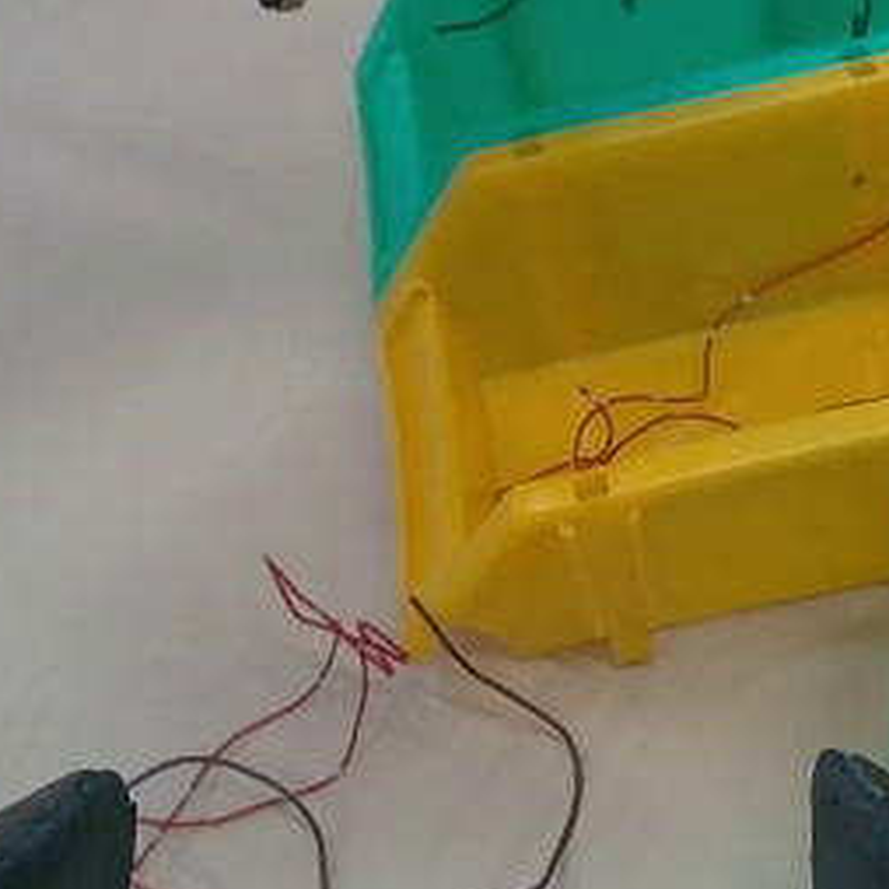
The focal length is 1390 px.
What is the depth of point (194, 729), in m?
0.383
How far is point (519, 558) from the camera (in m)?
0.320
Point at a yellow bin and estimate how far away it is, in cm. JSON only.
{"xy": [572, 267], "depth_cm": 39.0}
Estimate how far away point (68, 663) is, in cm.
40.5
